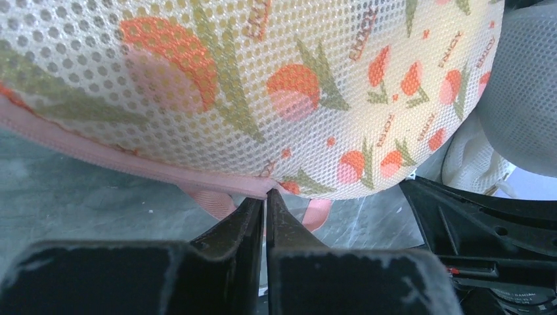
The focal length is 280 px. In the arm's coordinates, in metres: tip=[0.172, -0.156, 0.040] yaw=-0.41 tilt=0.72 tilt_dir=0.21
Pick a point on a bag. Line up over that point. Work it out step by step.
Bag: at (221, 98)
Going straight down, the gripper lands at: (266, 192)
Gap right in the picture ≈ -0.025 m
Gap up in the picture ≈ 0.058 m
Picture right, in the arm's axes = (cos(yaw), sin(yaw)) = (cos(-0.41), sin(-0.41)) = (0.917, -0.399)
Picture up, in the arm's axes = (-sin(yaw), cos(yaw)) = (0.399, 0.917)
Move = gap right × picture right + gap up × picture up = -0.025 × (0.917, -0.399) + 0.058 × (0.399, 0.917) = (0.000, 0.063) m
Goal = tip + move = (0.172, -0.156) + (0.000, 0.063) = (0.172, -0.093) m
Distance to move = √(0.000² + 0.063²) = 0.063 m
Already lined up (within 0.02 m)? 0.063 ≥ 0.02, so no
